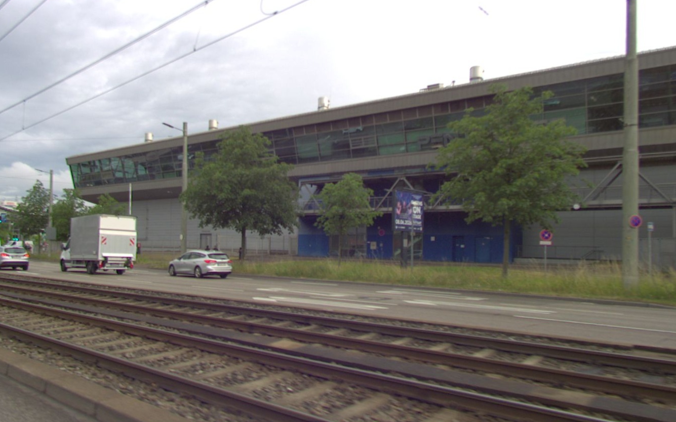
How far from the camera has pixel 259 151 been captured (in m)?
36.7

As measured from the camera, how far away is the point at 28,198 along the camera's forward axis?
217 feet

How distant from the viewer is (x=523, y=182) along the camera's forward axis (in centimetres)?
2121

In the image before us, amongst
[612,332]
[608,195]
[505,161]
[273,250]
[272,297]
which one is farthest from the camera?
[273,250]

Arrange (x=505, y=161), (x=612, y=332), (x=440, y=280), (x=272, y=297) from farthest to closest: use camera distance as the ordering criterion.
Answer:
(x=440, y=280) → (x=505, y=161) → (x=272, y=297) → (x=612, y=332)

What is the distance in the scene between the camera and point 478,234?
4590 cm

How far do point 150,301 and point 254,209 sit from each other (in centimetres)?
2128

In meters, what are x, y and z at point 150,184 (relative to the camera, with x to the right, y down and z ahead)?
(-26.98, -3.77, 70.45)

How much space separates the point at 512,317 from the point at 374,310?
3021 mm

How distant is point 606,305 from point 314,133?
40.6 m

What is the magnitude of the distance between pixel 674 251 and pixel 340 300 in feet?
78.7

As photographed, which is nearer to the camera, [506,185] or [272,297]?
[272,297]

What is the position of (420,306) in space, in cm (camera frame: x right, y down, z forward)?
(218, 253, 1387)

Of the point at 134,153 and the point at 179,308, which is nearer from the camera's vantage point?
the point at 179,308

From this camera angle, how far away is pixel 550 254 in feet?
151

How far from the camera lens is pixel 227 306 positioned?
12.0 metres

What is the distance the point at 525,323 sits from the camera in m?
10.4

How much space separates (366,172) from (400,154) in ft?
13.7

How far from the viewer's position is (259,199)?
32.9 meters

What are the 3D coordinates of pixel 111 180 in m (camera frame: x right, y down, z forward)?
(-35.31, -4.69, 75.56)

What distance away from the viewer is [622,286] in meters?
18.8

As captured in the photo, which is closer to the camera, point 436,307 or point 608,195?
point 436,307

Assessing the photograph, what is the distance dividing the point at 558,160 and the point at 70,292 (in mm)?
21031
